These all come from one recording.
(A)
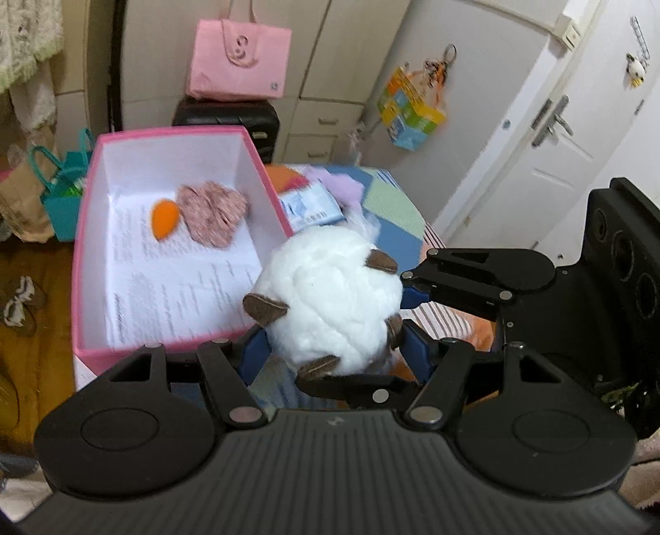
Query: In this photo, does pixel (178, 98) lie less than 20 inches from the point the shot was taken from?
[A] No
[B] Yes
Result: A
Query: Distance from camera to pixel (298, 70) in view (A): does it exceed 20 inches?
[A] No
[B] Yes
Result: B
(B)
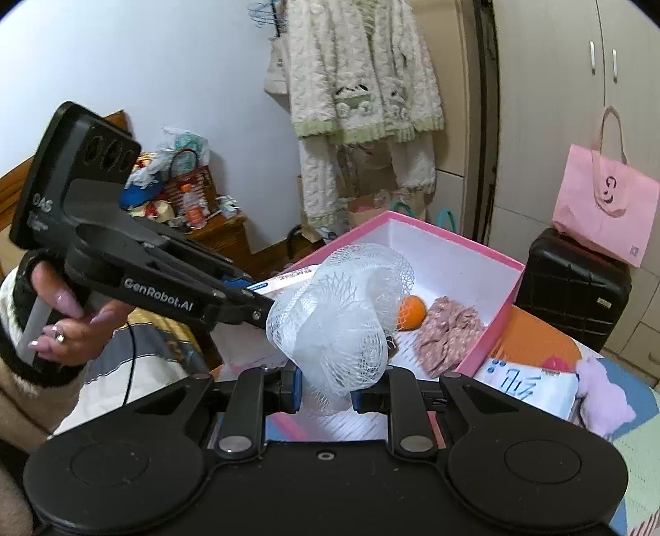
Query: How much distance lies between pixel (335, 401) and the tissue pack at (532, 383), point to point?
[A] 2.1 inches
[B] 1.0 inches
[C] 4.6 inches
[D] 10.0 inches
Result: D
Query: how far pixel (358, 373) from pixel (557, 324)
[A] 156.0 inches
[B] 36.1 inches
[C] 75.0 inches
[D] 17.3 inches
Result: B
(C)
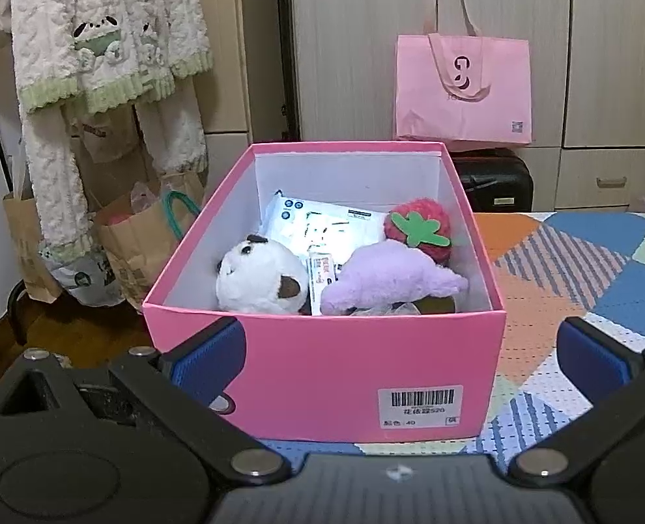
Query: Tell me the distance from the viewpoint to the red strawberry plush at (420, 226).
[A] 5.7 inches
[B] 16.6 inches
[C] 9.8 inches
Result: B
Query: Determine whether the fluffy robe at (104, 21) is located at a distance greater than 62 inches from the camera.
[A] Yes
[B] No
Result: B
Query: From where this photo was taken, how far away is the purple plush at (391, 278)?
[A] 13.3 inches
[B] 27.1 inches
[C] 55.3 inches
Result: A
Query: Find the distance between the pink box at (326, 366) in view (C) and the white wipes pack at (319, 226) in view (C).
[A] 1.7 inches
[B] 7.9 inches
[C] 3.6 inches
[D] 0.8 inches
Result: B
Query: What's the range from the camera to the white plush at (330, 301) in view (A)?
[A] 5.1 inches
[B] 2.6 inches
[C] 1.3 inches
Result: A
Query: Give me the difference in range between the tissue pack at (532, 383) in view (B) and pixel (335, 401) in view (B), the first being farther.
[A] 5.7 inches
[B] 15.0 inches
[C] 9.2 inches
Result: A
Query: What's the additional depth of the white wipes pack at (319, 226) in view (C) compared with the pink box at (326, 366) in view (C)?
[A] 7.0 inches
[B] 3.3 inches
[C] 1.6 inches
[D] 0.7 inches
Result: A
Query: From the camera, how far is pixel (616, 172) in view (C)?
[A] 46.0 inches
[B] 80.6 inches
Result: A
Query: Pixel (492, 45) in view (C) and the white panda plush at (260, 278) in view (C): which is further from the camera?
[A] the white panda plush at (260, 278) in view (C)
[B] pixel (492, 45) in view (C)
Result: B
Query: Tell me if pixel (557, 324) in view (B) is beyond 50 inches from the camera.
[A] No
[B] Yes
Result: A
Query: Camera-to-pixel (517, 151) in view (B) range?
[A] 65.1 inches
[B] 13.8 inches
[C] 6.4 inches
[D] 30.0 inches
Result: D
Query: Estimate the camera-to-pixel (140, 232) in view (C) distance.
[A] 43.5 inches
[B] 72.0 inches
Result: A
